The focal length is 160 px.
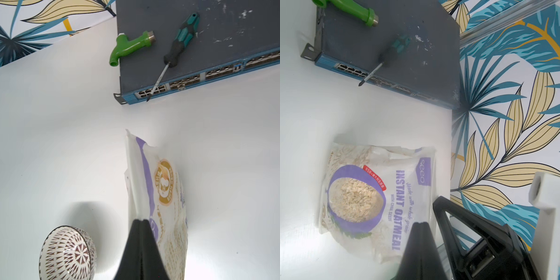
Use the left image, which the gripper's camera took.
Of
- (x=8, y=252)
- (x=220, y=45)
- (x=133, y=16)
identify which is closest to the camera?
(x=220, y=45)

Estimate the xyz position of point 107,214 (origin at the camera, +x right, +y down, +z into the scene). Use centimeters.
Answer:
(-6.8, 14.5, 32.9)

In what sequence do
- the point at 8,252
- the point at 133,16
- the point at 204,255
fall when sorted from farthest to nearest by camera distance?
the point at 8,252, the point at 133,16, the point at 204,255

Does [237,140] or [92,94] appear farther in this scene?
[92,94]

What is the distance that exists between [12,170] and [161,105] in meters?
0.458

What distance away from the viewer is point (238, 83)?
0.972ft

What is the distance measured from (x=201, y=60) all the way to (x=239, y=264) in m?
0.316

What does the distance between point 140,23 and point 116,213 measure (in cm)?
38.9

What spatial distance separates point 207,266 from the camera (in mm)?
254

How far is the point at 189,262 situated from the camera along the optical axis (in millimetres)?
263

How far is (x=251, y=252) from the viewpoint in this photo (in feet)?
0.786

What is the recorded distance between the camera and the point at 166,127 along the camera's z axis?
32.7cm

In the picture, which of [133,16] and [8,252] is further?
[8,252]

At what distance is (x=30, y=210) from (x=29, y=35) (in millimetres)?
505

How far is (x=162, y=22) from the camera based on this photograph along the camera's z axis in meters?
0.332

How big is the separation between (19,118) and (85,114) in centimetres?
25.8

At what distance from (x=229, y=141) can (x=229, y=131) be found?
0.017 meters

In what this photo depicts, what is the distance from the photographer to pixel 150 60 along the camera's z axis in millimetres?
322

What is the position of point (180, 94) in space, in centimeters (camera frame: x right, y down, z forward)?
(8.5, -9.1, 33.2)

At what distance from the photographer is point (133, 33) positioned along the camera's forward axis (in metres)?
0.352

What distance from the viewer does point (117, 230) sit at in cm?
31.5

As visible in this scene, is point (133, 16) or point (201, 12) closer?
point (201, 12)

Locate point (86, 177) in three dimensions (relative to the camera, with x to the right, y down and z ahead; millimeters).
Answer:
(-124, 80, 367)
